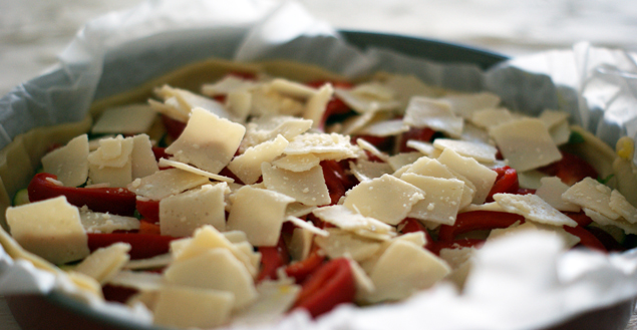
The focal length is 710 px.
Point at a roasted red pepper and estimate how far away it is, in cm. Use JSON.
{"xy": [84, 196], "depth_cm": 33.4}
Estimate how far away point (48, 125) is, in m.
0.398
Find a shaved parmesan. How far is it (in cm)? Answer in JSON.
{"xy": [214, 275], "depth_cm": 27.7}
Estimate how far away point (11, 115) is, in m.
0.370
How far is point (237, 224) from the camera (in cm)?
31.8
